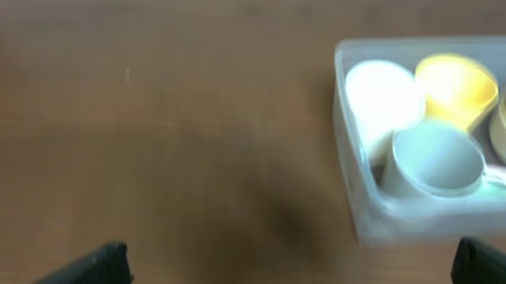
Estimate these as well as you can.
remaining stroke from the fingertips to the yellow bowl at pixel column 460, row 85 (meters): 0.267
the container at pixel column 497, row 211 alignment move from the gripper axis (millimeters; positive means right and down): +163, +92
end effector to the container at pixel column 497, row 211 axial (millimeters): 137
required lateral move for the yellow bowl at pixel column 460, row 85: right
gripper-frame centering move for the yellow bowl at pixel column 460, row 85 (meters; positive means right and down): +0.182, +0.032
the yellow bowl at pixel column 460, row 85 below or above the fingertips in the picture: above
